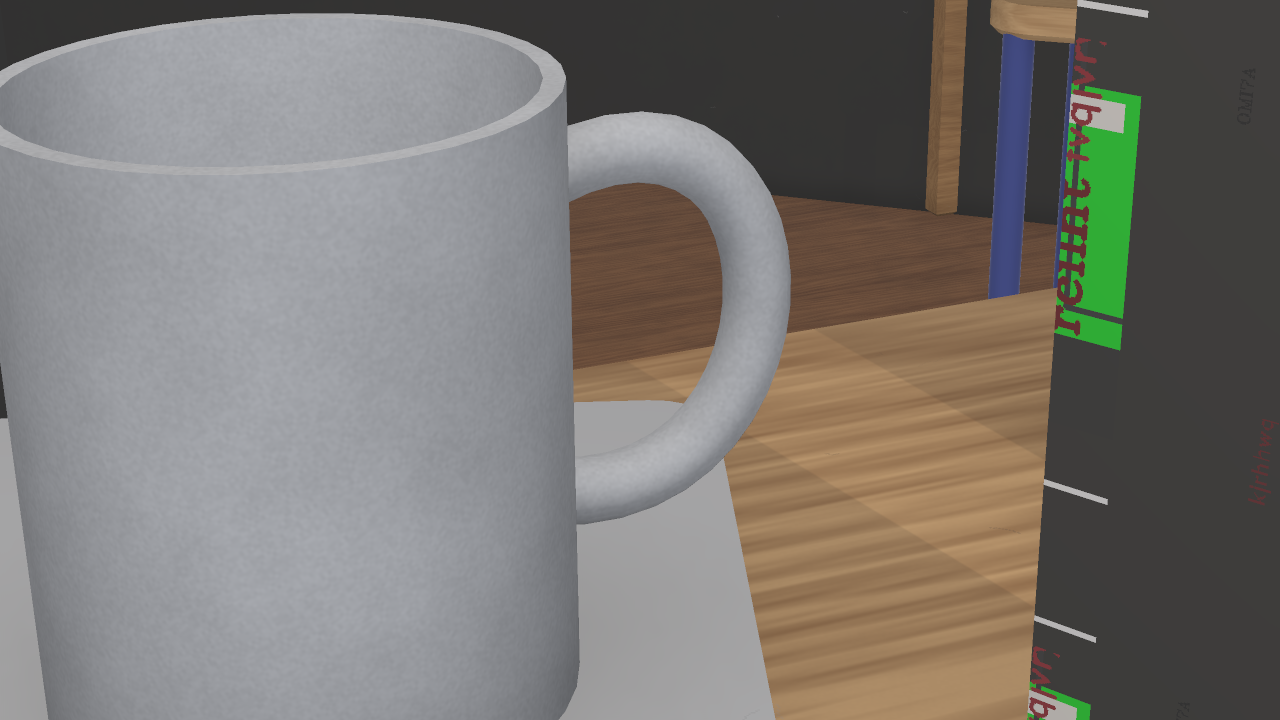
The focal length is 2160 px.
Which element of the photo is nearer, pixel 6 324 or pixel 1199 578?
pixel 1199 578

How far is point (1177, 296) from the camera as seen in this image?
172 mm

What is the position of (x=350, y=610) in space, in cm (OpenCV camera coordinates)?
(-3.6, 3.1, 26.7)

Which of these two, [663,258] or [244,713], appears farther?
[663,258]

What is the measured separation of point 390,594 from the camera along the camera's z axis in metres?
0.27

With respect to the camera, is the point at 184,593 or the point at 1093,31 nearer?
the point at 1093,31

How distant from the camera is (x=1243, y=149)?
165mm

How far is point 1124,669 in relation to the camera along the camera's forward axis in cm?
18.7

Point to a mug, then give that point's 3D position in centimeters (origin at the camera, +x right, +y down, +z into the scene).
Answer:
[330, 364], at (-3.6, 0.1, 25.4)

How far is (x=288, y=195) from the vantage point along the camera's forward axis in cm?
24.5

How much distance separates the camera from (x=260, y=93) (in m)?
0.31

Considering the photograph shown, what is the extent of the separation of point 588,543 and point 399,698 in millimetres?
78

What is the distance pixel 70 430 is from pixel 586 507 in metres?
0.08

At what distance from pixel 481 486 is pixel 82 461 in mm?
49

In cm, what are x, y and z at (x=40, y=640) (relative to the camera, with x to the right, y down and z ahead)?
(-8.1, 3.8, 29.1)

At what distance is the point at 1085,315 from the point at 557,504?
12.2 cm

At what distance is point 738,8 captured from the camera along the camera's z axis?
2.76 metres

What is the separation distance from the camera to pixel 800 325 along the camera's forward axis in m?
2.42
